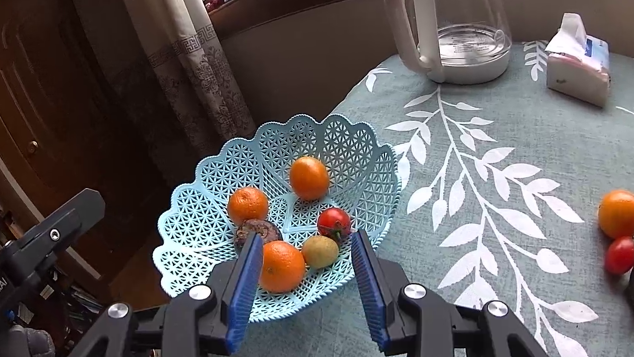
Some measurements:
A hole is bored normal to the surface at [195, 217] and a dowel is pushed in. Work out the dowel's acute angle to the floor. 37 deg
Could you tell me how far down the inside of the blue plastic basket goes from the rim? 5.1 cm
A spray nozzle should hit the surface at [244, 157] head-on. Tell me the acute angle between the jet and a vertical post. 54 deg
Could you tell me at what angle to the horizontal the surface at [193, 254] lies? 50 deg
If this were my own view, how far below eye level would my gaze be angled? 41 deg
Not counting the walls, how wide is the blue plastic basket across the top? 20.4 cm
